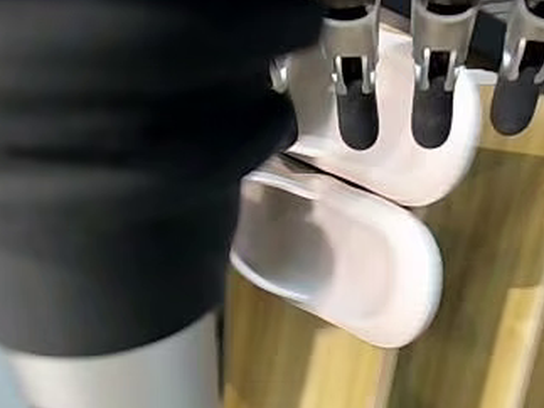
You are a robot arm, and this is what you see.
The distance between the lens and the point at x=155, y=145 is 5 cm.
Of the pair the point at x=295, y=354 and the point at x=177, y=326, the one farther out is the point at x=295, y=354.
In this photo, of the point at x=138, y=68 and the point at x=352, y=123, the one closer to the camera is the point at x=138, y=68.
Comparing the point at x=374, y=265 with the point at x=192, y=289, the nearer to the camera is the point at x=192, y=289.
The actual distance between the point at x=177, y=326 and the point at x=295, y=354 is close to 36 cm.
